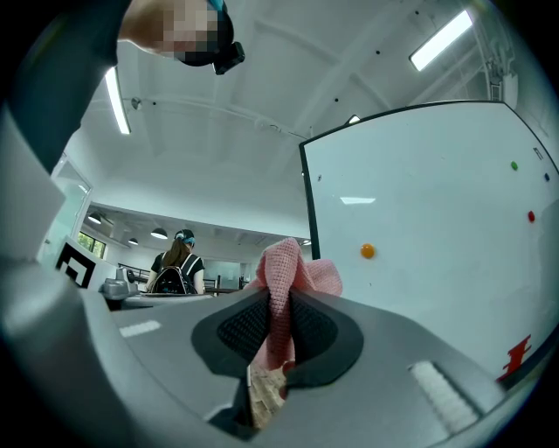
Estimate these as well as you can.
Ranking the cloth at pixel (286, 270) and point (271, 101) by depth, the farther comes out as point (271, 101).
The estimated depth of point (300, 197) from the camera is 12 feet.
The photo places point (290, 100) at a depth of 5 feet.
Seen from the camera, point (230, 172) lies at a depth of 9 feet.
Between point (371, 223) and point (276, 138), the one that lies farther from the camera is point (276, 138).
The distance of the cloth at pixel (286, 270) from point (254, 174) is about 11 feet.
